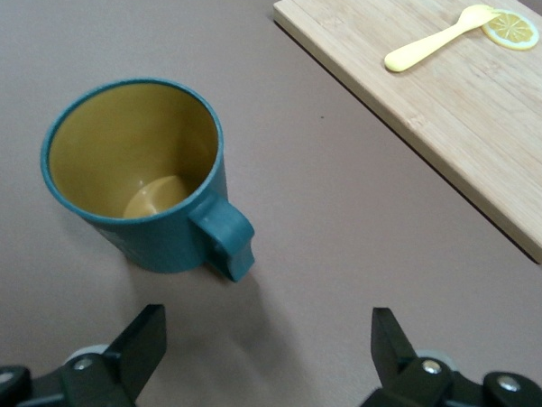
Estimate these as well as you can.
Between the cutting board at (485, 109) and the handle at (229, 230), the object the gripper's fingertips would have to travel farther to reach is the cutting board.
Side of the cup the gripper is on (as seen in the image): right
For the cup versus the handle in the camera frame, the vertical direction is up.
